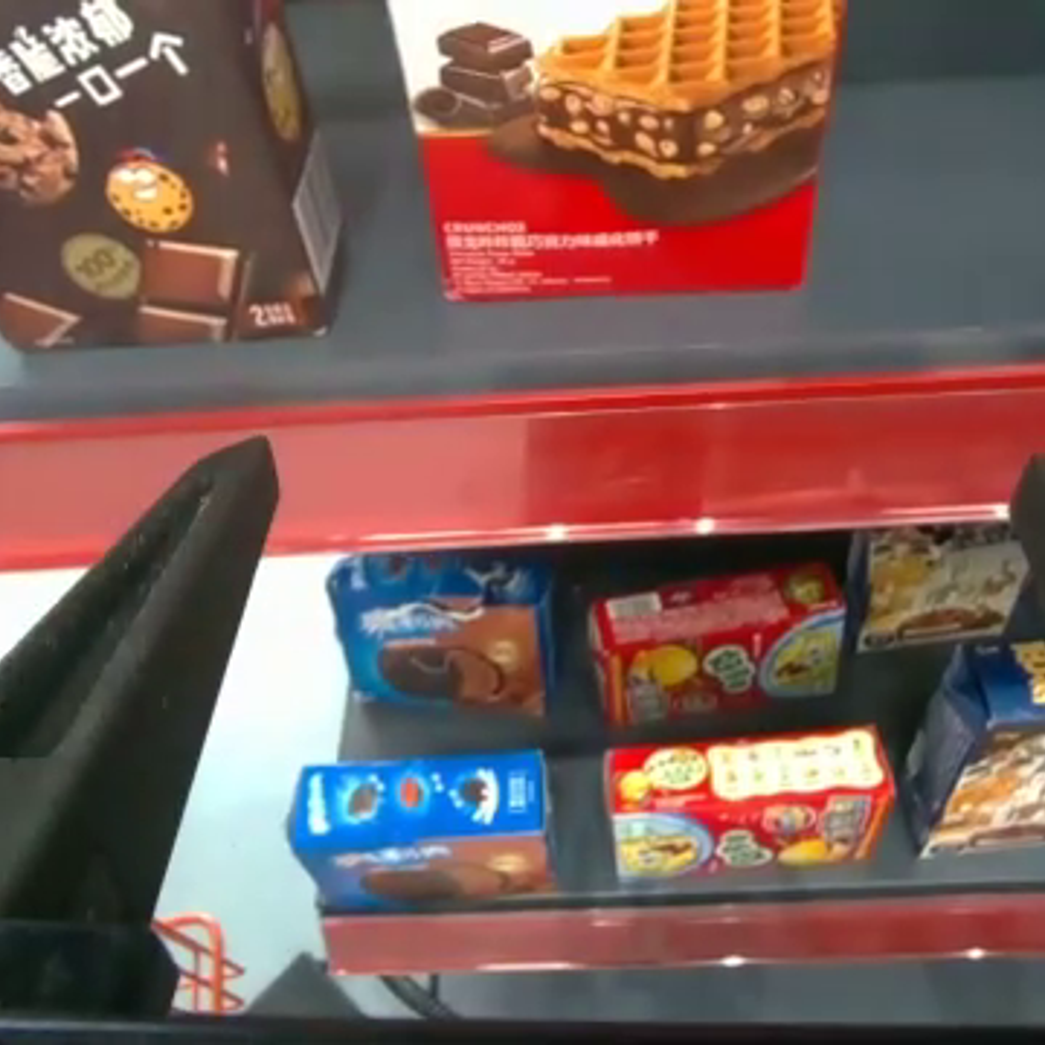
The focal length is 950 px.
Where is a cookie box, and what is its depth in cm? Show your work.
Position in the image: (764, 799)
Edge pixels: (612, 816), (893, 791)
Size in pixels = √((893 − 612)² + (816 − 791)²) = 282 px
Physical size ≈ 12.8 cm
Depth = focal length × physical size / size in pixels = 950 × 12.8 / 282 = 43.1 cm
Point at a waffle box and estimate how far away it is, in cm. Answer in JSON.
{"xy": [88, 129], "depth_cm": 18.9}
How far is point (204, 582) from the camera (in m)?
0.104
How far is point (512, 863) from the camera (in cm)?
44.8
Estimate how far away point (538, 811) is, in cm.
43.2
